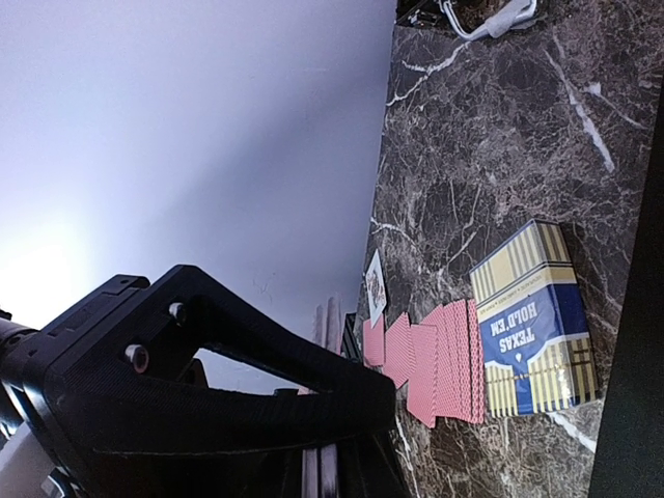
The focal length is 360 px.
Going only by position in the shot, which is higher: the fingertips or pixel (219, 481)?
the fingertips
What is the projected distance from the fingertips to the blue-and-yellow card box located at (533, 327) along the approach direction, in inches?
around 2.1 inches
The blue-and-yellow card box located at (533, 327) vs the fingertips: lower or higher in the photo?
higher
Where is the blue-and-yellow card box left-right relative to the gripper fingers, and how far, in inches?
3.9 inches to the right
